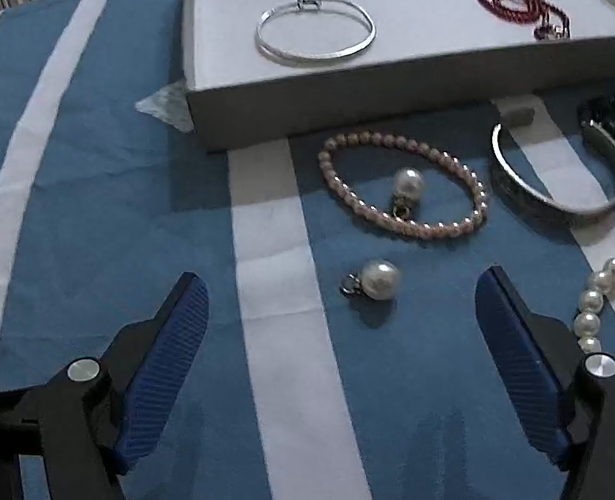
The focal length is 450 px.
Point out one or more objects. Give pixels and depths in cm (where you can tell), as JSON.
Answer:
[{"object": "pink pearl bracelet", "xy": [403, 195]}, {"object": "wide silver cuff", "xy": [558, 175], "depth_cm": 17.3}, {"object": "dark red bead necklace", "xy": [524, 6]}, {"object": "thin silver bangle", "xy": [315, 29]}, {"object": "grey tray", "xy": [359, 112], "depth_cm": 18.8}]

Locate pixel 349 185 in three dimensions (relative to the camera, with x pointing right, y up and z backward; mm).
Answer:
(17, 25, -179)

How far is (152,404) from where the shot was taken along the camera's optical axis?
0.261 ft

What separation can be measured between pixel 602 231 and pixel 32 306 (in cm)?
22.8

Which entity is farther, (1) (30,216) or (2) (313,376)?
(1) (30,216)

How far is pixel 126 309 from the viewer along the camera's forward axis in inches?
6.06

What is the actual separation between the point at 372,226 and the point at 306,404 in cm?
7.0

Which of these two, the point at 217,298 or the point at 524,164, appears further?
the point at 524,164

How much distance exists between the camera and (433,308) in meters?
0.15

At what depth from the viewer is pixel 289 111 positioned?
0.18m

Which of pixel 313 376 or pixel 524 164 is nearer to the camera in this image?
pixel 313 376

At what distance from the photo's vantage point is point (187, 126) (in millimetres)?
204

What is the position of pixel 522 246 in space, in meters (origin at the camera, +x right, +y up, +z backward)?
(0.080, -0.001, -0.157)

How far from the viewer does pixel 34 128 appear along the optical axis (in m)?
0.21

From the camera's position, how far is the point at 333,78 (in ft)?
0.56

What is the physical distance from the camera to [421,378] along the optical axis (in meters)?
0.14

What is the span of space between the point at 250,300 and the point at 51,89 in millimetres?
193

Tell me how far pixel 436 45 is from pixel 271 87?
0.12 metres
